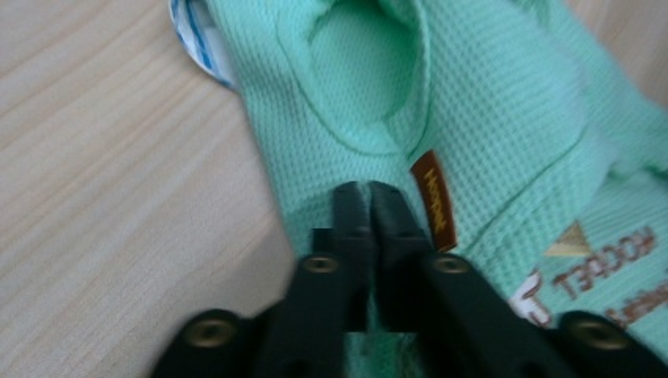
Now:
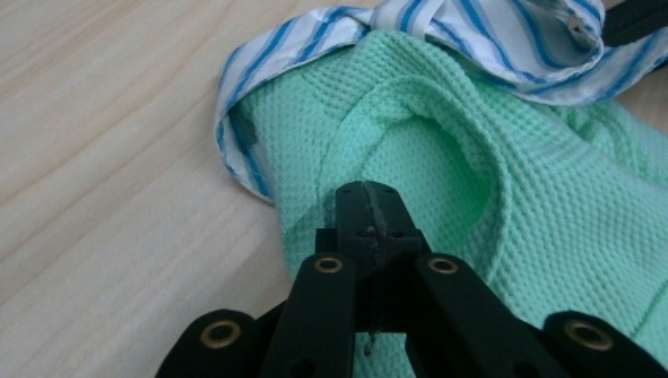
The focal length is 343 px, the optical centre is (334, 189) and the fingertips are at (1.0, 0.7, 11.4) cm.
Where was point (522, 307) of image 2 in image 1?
[401, 180]
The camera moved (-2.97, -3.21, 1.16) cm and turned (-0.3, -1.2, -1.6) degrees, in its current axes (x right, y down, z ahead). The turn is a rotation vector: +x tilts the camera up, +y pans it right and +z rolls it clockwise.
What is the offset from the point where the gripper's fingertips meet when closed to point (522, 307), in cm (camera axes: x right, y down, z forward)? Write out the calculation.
Match in image 1: (401, 180)
Lens distortion: small
With the camera's turn undone = (401, 180) rotated by (0.3, 1.2, 1.6) degrees = (409, 180)
Parallax in y = 180 - 307 = -127 px
Pixels from centre = 180 - 189 = -9 px
Depth = (focal length * move down - pixels from centre * move ahead) / parallax = (343 * (-3.21) - (-9) * 1.16) / (-127) = (-1101.03 - (-10.44)) / (-127) = -1090.59 / (-127) = 8.6 cm
Right of the camera = (x - centre x) * depth / focal length = (522 - 334) * 8.6 / 343 = 4.7 cm
Down from the camera = (y - centre y) * depth / focal length = (307 - 189) * 8.6 / 343 = 3.0 cm
Offset = (right, down, depth) - fingertips = (4.7, 3.0, 8.6) - (1.0, 0.7, 11.4) = (3.7, 2.3, -2.8) cm
Would the fingertips close on that exact spot? maybe
